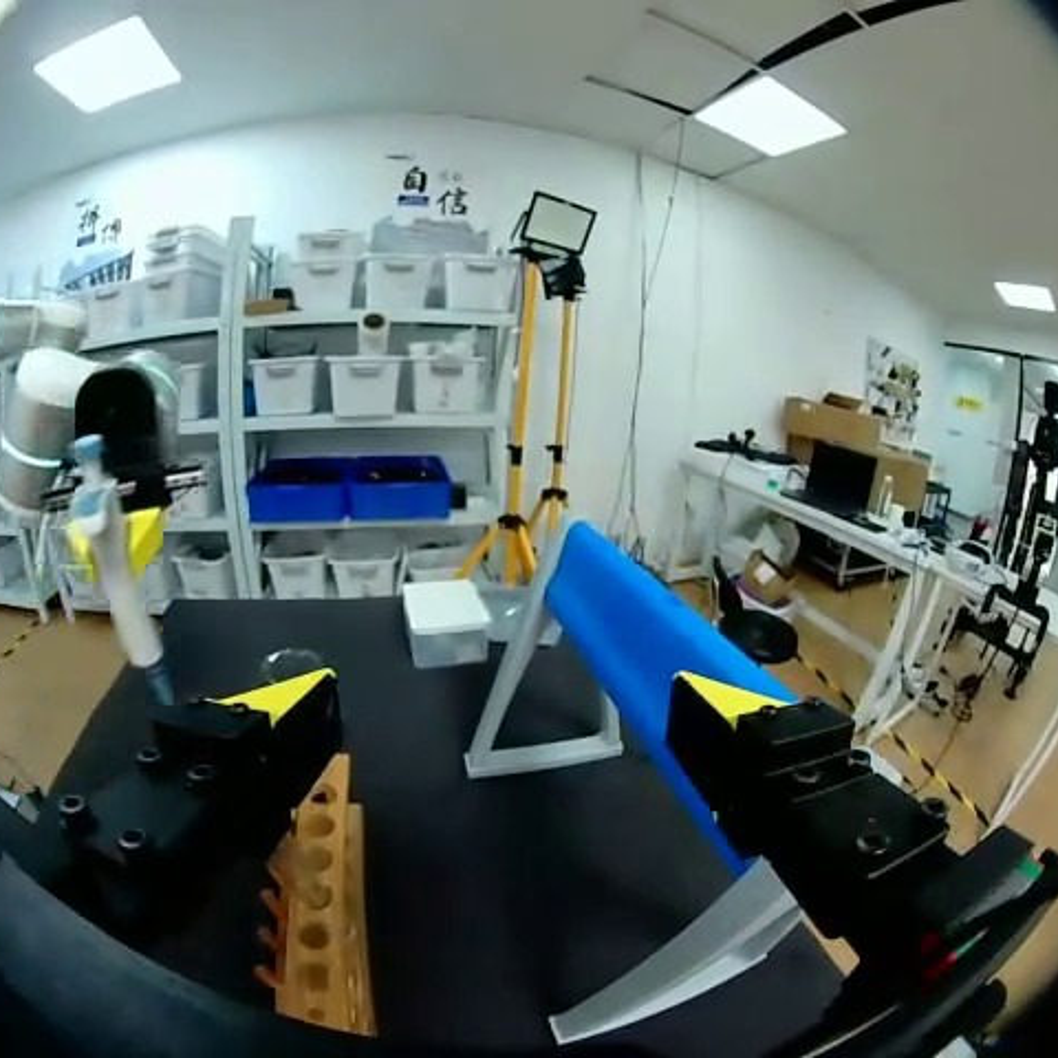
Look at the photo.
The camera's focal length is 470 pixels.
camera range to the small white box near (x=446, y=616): 60 cm
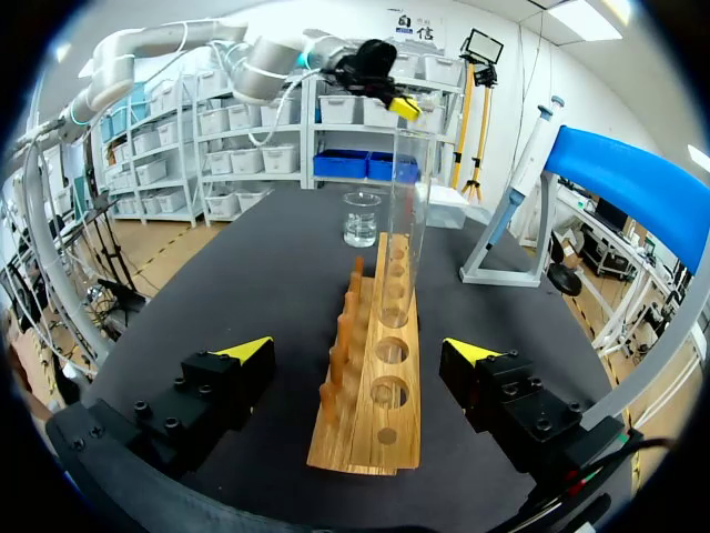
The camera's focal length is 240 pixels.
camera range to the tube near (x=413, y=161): 10 cm
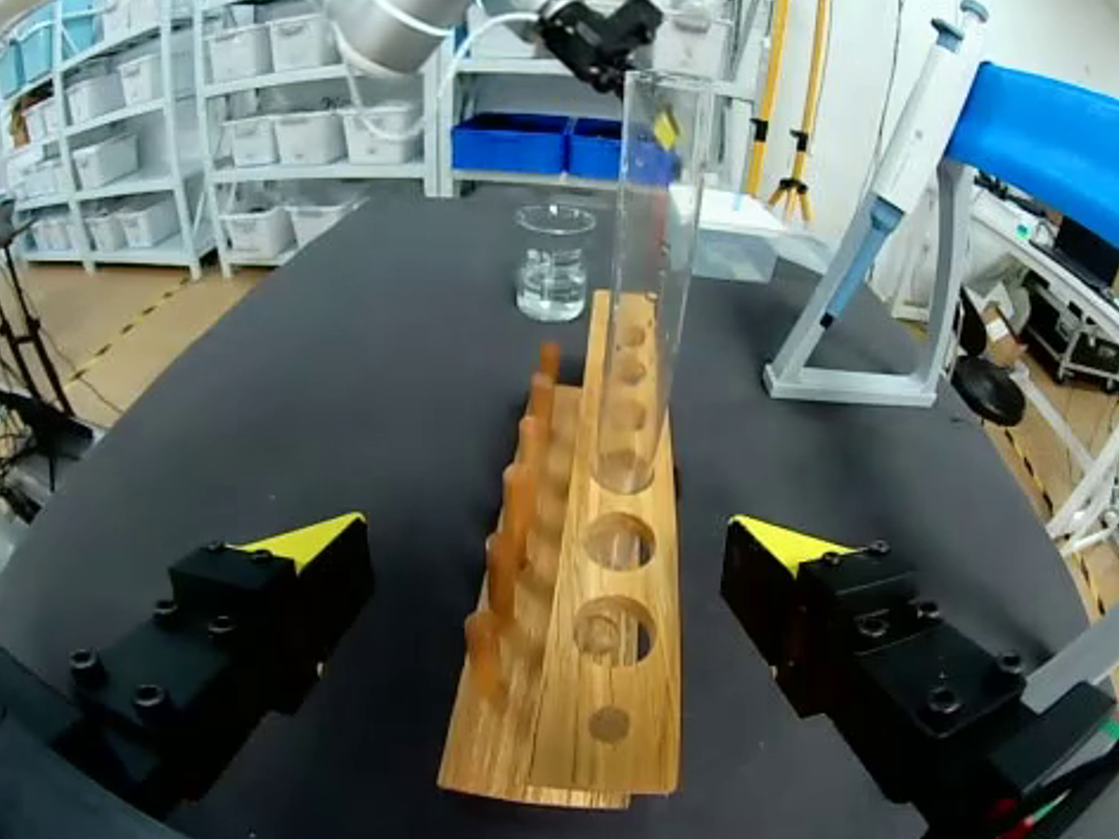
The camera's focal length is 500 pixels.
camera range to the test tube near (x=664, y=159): 11 cm
